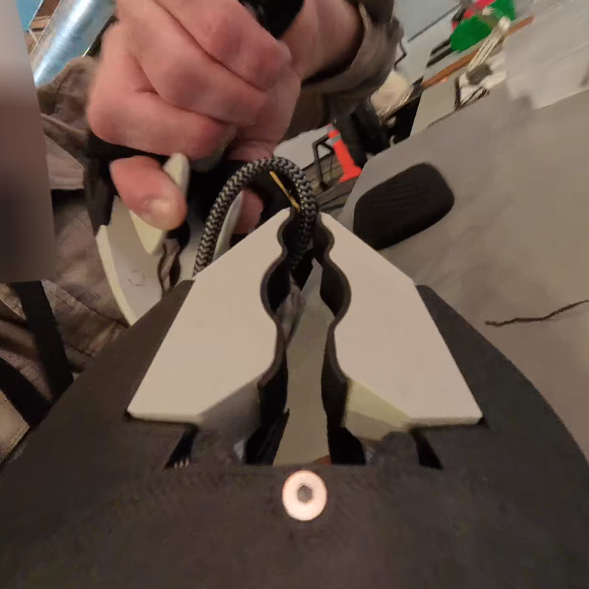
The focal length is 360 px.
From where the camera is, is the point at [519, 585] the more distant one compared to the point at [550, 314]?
no
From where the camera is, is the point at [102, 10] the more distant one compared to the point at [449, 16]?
no
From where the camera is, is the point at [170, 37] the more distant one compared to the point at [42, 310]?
no
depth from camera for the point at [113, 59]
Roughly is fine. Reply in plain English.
Its depth is about 14 centimeters.
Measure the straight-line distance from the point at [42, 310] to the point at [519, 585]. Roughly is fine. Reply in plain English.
Close to 30 centimeters.
